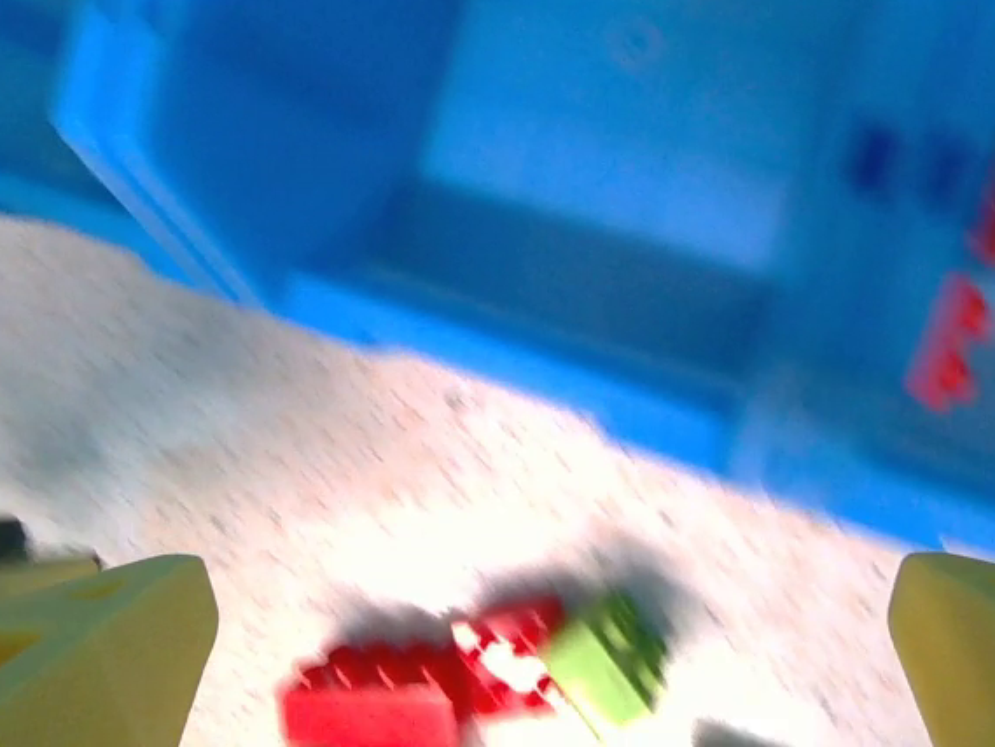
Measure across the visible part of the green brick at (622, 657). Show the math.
Actual span ≈ 3.3 cm
Opposite edges: (568, 701), (653, 632)
Apparent span = √((653 − 568)² + (701 − 632)²) = 109 px
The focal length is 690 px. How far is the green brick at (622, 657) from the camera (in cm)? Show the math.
Distance = focal length × actual span / apparent span = 690 × 3.3 / 109 = 20.9 cm
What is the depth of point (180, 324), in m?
0.278
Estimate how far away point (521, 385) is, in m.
0.180
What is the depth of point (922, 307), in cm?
10.0
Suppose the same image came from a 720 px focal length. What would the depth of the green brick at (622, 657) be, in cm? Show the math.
Distance = focal length × actual span / apparent span = 720 × 3.3 / 109 = 21.8 cm
